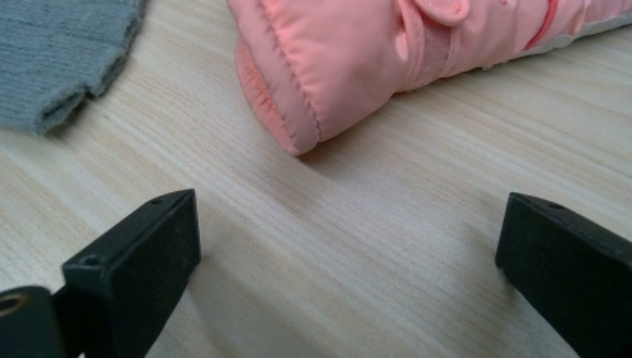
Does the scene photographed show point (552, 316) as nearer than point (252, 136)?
Yes

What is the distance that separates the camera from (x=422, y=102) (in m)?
0.128

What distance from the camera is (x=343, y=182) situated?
113mm

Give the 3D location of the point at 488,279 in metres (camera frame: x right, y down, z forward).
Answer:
(0.053, 0.030, 0.098)

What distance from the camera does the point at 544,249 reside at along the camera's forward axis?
0.072m

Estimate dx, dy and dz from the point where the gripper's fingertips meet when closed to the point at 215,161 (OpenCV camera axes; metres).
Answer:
(-0.045, -0.015, 0.004)

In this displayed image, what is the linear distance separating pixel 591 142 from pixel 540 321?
71 millimetres

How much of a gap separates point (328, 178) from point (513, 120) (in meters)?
0.076

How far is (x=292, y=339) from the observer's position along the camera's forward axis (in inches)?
3.60

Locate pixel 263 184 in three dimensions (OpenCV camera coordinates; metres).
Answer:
(-0.018, 0.001, 0.113)

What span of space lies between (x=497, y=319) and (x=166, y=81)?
147mm

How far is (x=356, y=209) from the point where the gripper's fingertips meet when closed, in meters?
0.007

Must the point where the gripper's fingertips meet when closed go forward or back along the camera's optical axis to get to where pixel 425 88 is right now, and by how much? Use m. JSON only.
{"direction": "forward", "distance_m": 0.019}

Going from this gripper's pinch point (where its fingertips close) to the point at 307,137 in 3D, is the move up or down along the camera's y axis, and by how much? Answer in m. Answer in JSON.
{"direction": "up", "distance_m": 0.020}

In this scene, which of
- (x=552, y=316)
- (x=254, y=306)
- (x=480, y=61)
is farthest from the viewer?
(x=480, y=61)

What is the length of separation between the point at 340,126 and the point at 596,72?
0.118 meters

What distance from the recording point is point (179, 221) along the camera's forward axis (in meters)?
0.072

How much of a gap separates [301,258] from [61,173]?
3.62 inches

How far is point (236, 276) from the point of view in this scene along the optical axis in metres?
0.099

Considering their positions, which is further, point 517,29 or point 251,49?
point 517,29

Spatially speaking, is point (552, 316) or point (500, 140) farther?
point (500, 140)

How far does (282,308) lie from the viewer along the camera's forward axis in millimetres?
95

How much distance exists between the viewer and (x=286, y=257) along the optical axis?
10.2 centimetres

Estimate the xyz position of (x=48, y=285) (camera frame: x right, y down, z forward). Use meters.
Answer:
(-0.081, 0.032, 0.098)

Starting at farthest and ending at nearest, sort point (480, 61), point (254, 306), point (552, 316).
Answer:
point (480, 61) > point (254, 306) > point (552, 316)

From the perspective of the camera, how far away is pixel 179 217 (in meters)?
0.072

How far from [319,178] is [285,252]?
2.8 centimetres
